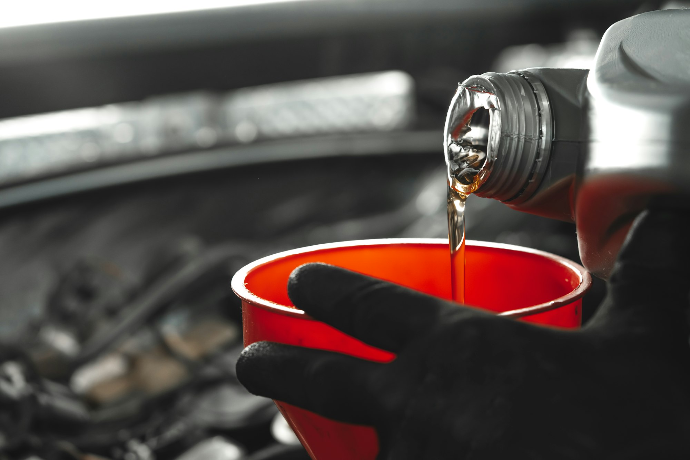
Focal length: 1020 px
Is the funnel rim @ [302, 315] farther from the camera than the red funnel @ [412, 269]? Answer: No.
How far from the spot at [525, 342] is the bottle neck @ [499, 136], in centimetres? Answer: I get 8.6 centimetres.
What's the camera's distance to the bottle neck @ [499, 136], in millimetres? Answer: Looks like 343 millimetres.
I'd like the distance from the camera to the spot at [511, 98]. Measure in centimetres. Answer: Its depth is about 34.3 centimetres.
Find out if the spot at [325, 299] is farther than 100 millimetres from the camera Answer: Yes.
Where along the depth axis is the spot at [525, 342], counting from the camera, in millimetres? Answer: It's roughly 285 millimetres from the lens.
